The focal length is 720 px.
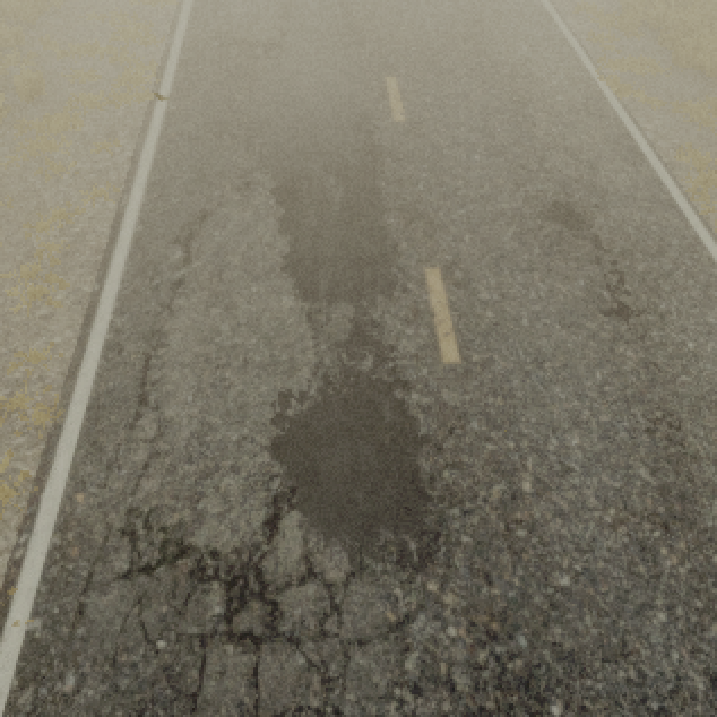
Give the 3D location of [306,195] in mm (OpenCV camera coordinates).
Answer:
(-659, -2129, 9356)

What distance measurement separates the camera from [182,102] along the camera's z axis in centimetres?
1125

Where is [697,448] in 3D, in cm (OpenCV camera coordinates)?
(316, 83, 661)

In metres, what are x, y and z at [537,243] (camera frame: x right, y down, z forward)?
(2.20, -1.42, 8.70)

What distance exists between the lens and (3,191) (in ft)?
32.3

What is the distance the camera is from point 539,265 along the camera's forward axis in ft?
27.5

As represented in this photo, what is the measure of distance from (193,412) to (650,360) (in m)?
4.63

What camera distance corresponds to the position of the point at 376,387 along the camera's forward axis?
7.07 m

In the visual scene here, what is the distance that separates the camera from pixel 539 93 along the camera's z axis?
454 inches

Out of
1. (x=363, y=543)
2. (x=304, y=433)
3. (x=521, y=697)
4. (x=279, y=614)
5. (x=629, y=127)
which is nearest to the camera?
(x=521, y=697)

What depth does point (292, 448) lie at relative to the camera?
21.6 feet

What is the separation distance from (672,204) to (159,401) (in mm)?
7050

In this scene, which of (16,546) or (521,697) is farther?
(16,546)

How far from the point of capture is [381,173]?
972 cm

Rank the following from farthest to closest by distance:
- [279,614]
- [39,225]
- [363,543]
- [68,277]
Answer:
1. [39,225]
2. [68,277]
3. [363,543]
4. [279,614]

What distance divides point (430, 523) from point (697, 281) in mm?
4701

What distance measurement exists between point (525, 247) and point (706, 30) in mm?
7763

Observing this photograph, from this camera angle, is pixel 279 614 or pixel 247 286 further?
pixel 247 286

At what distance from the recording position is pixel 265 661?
5.32 metres

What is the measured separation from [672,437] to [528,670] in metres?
2.72

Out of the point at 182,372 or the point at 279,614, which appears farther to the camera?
the point at 182,372

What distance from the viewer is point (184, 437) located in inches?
265

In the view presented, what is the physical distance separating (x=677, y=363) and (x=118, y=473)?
5562 millimetres
